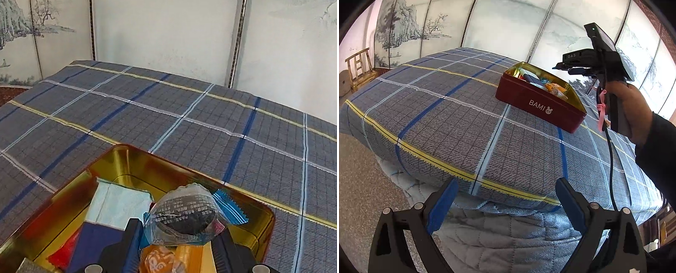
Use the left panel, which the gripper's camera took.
From the camera's point of view, is the painted folding screen at (175, 0) more than 1000 millimetres away?
No
Tell me how far into the scene pixel (34, 66) sits, measured from the camera.
1116 millimetres
Distance of pixel (98, 80) from camera < 900 millimetres?
Yes
Is pixel (315, 18) farther from the camera than pixel (101, 159)?
Yes
Estimate the distance from the camera to pixel (124, 84).
492 millimetres
distance from pixel (124, 84) to the painted folding screen at (175, 0)?
308 millimetres
